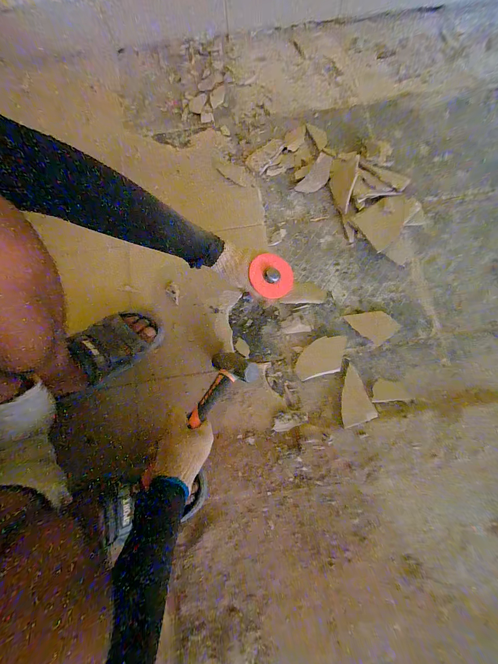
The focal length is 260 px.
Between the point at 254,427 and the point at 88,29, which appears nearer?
the point at 254,427

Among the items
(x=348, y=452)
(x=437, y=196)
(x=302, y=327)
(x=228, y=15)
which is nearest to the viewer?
(x=348, y=452)

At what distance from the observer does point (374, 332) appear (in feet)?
1.795

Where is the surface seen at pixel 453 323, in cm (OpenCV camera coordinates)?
(44.0, -1.9, 55.1)

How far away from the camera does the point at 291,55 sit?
70.6 cm

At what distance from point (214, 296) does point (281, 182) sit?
32.6cm

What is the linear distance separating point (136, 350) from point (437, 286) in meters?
0.660

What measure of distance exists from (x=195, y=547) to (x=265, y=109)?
0.981 metres

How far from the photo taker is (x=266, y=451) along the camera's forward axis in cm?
49.1

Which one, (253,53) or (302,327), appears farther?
(253,53)

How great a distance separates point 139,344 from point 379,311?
1.666 feet

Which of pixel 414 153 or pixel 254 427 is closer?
pixel 254 427

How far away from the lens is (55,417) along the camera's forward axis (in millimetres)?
366

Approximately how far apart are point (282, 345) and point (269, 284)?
0.567 feet

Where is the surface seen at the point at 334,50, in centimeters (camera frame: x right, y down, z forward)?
(23.3, -77.1, 70.1)

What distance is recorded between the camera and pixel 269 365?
0.540 metres

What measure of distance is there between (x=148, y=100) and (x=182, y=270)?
502 millimetres

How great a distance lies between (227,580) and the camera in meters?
0.447

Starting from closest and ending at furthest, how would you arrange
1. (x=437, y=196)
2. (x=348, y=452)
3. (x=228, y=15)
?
(x=348, y=452), (x=437, y=196), (x=228, y=15)

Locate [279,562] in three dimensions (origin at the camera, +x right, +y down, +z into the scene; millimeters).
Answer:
(53, 408, 454)

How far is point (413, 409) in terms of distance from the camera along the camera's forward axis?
50.2cm

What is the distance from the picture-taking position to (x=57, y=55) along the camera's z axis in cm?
61.6

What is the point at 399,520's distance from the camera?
45.6 centimetres
